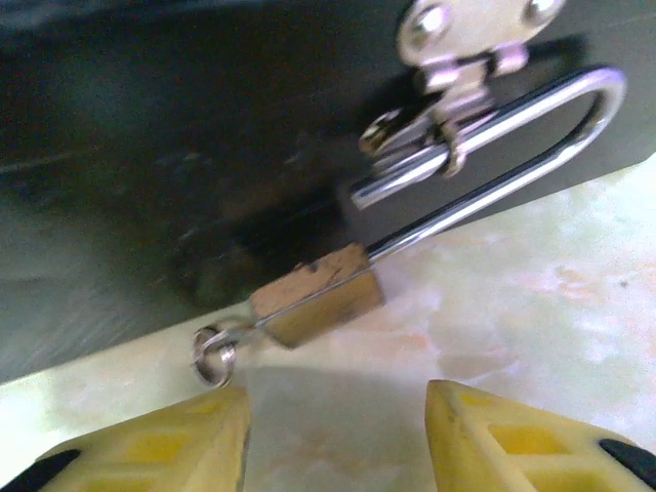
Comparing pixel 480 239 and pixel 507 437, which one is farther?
pixel 480 239

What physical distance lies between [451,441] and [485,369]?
35 mm

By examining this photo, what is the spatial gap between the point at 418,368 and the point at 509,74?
72 millimetres

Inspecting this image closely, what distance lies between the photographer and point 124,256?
70 mm

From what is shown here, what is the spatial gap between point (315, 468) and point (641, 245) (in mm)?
121

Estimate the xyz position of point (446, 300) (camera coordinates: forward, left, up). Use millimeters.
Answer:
(113, -33, -15)

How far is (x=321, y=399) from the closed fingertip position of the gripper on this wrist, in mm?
8

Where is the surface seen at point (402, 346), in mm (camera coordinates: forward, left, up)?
(107, -19, -27)

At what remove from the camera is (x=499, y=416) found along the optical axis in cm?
7.2

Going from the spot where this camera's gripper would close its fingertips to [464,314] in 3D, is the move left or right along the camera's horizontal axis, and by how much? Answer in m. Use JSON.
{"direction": "right", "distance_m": 0.036}

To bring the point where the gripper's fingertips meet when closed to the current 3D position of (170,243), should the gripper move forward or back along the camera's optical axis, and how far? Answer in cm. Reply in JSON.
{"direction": "back", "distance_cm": 2.1}

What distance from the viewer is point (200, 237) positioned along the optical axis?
0.07 metres

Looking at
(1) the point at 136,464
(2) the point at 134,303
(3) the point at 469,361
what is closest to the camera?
(1) the point at 136,464

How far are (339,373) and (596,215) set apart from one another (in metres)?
0.10

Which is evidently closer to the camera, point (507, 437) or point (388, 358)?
point (507, 437)

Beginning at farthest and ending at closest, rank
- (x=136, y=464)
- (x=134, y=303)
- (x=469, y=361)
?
1. (x=469, y=361)
2. (x=134, y=303)
3. (x=136, y=464)

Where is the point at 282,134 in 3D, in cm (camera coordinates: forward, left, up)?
(6.0, 0.7, 1.7)

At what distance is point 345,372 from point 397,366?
0.01 metres

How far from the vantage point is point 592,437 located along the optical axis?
6.4 centimetres

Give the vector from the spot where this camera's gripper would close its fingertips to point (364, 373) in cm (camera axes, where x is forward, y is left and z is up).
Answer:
(1.0, -0.7, 0.4)

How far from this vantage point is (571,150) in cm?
9.9

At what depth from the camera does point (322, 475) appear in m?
0.09

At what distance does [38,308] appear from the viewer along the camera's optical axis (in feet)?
0.24

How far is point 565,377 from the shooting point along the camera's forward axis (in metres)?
0.11

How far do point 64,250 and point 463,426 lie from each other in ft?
0.24

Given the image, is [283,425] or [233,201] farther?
[283,425]

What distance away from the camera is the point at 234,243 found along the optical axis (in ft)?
0.26
